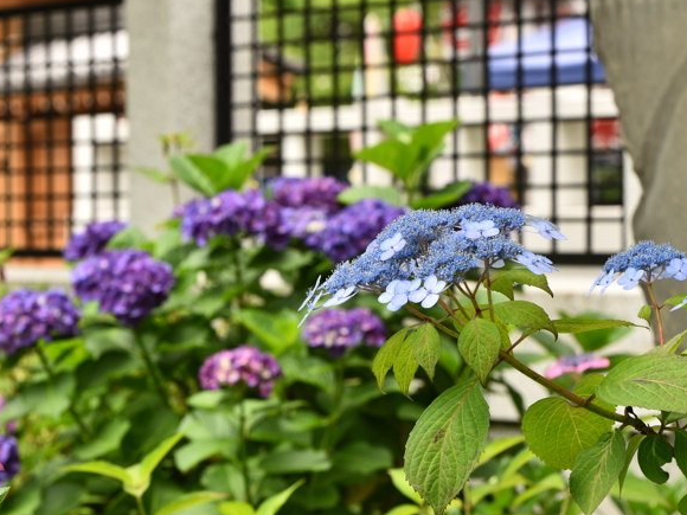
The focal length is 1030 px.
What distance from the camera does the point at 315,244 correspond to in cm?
287

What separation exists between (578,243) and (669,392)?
15.0 ft

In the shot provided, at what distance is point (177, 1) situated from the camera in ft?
17.2

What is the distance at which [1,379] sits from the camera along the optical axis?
3.82 meters

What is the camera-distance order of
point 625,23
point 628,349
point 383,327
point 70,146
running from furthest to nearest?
point 70,146 → point 628,349 → point 383,327 → point 625,23

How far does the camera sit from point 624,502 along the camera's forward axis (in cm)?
288

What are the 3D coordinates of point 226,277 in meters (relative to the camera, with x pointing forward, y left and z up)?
(3.10, 0.34, -0.06)

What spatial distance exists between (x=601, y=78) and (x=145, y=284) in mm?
3729

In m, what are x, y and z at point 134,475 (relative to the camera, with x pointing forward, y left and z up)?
(2.12, 0.42, -0.44)

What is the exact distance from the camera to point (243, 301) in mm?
3101

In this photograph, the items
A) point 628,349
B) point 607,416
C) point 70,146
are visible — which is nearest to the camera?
point 607,416

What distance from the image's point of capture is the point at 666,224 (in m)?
2.24

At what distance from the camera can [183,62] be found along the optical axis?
530 cm

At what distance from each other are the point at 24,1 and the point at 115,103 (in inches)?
177

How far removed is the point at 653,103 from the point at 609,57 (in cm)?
15

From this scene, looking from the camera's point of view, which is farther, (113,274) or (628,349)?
(628,349)

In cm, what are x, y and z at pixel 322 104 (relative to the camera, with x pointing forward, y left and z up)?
(630, 12, 93)

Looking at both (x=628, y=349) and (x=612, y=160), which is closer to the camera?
(x=628, y=349)

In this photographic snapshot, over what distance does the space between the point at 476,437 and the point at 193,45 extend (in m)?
4.61

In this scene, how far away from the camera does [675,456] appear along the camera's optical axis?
106 cm

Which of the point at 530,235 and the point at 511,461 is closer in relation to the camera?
the point at 511,461

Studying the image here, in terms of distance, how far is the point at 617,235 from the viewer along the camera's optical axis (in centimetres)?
524

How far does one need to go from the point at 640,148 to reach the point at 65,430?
2.03 m
